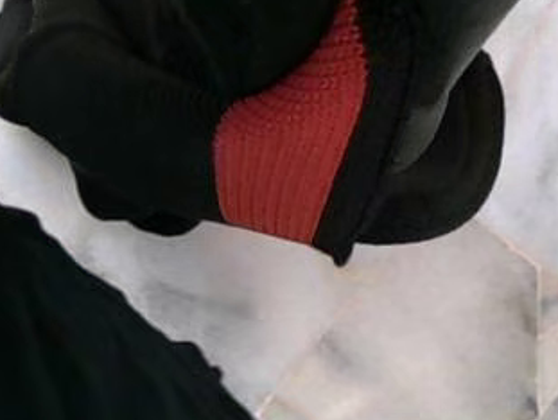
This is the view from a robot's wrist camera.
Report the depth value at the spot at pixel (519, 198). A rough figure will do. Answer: 31in
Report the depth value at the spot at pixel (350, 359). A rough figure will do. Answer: 31in
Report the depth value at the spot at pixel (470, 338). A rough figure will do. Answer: 32in
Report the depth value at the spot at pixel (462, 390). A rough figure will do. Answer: 33in
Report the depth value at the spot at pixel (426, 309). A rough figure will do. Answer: 31in
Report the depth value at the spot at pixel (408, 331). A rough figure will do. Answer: 31in
